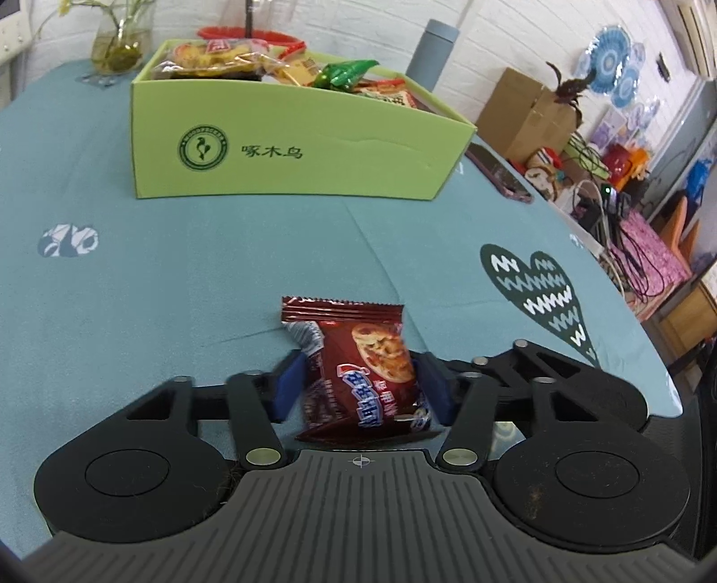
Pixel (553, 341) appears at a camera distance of 10.3 inches.
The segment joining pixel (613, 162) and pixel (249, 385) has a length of 69.4 inches.
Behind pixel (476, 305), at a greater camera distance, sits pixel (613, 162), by 37.6 inches.
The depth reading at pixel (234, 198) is 9.2 inches.
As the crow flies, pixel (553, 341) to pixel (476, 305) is 3.4 inches.
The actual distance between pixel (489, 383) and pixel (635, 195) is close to 80.9 inches.
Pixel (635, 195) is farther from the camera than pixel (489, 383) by 51.4 inches.
